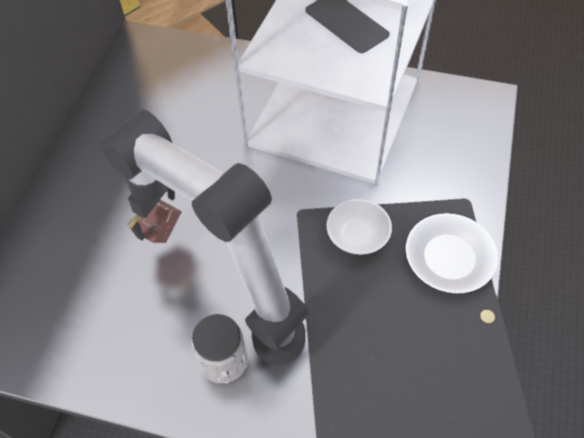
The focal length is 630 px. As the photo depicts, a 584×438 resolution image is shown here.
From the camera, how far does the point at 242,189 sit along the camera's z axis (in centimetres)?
78.0

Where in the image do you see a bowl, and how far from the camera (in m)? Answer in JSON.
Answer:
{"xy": [359, 226], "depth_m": 1.202}

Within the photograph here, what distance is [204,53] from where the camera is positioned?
4.818 feet

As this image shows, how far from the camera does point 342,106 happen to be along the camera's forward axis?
1.356m

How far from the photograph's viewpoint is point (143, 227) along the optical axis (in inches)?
43.05

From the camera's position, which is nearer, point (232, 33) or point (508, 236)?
point (232, 33)

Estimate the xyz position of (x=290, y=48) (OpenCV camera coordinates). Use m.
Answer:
(-0.002, -0.309, 1.150)

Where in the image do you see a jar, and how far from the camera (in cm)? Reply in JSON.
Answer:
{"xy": [219, 349], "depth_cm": 96.3}

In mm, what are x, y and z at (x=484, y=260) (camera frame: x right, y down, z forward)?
(350, 75, 1150)

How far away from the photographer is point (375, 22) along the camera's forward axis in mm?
1172

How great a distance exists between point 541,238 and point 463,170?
74.5cm

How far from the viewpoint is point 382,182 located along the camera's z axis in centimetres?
126.2

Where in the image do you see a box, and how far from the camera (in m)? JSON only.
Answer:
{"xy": [160, 223], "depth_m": 1.088}

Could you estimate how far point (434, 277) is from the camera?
1134 mm

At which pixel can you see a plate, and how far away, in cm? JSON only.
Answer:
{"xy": [452, 253], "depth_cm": 116.8}

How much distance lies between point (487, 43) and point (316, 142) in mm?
1324

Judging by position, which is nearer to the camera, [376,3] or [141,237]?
[376,3]

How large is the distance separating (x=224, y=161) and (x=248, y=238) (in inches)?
19.78

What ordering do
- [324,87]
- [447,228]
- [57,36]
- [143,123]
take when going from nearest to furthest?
[143,123] → [324,87] → [447,228] → [57,36]

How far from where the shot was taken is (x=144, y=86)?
141.6cm

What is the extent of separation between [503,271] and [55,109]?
127.1cm
